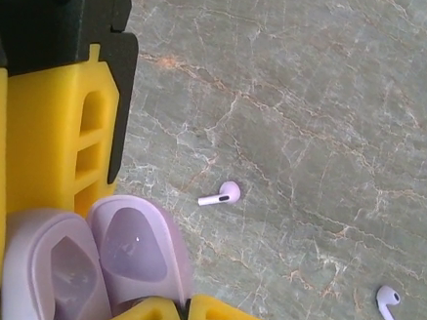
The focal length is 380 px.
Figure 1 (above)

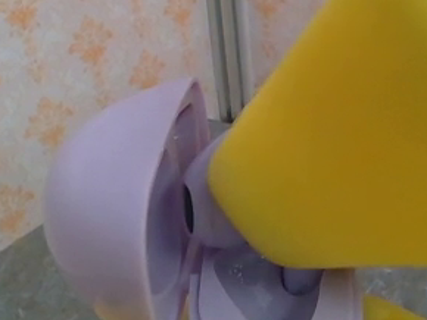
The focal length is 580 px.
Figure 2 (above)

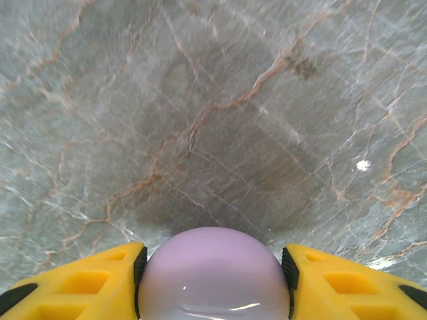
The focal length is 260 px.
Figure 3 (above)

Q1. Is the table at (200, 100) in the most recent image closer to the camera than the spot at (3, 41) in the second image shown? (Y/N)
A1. Y

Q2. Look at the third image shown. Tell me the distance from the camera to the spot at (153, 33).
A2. 86 mm

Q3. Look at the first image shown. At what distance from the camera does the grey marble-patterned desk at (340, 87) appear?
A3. 337 mm

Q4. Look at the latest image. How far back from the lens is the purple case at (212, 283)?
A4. 73 mm

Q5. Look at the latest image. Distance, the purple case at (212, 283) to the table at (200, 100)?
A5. 59 mm

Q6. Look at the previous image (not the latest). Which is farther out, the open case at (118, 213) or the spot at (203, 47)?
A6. The spot at (203, 47)

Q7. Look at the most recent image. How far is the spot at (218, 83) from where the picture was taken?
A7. 89 mm

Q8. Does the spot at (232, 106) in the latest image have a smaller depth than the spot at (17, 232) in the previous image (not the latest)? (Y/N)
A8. Y

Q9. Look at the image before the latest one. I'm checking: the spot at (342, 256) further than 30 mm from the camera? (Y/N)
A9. Y

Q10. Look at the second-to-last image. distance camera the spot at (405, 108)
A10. 47 mm

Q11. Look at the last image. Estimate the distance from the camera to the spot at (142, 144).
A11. 97 mm

